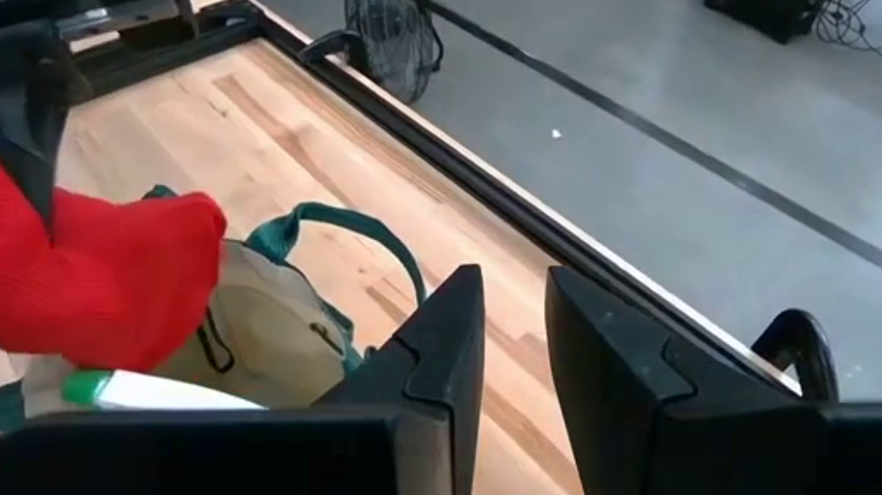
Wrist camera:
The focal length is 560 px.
The displacement from the fingertips to the bag @ (271, 353) in the end-effector frame is 104 mm left, 107 mm down and 120 mm forward.
